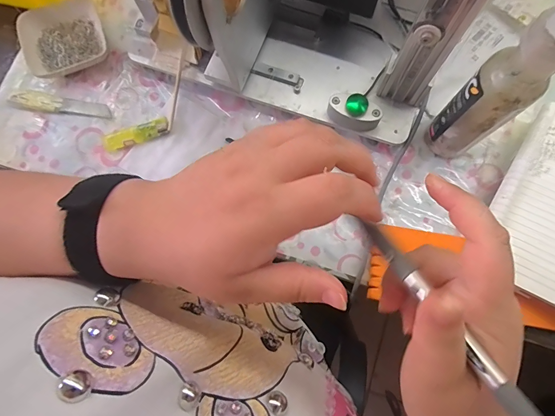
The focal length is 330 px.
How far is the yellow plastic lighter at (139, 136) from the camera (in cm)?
39.7
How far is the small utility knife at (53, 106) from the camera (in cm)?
40.8
